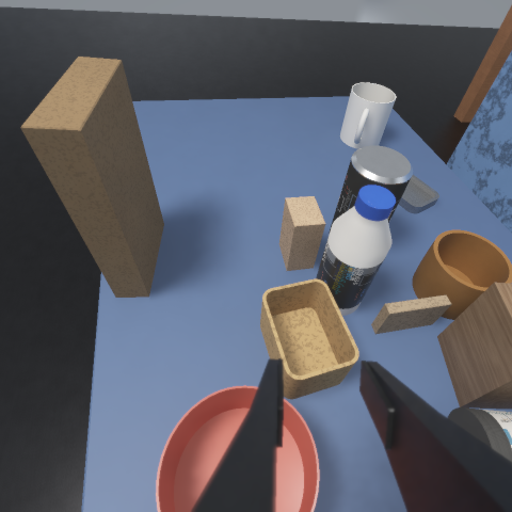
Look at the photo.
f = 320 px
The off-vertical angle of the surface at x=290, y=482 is 90 degrees.
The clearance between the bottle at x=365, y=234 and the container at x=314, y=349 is 0.006 metres.
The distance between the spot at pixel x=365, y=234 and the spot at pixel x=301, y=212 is 0.091 metres.
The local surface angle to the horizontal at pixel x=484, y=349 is 90 degrees.
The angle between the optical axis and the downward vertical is 39 degrees.
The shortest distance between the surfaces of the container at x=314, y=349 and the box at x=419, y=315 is 0.050 metres.
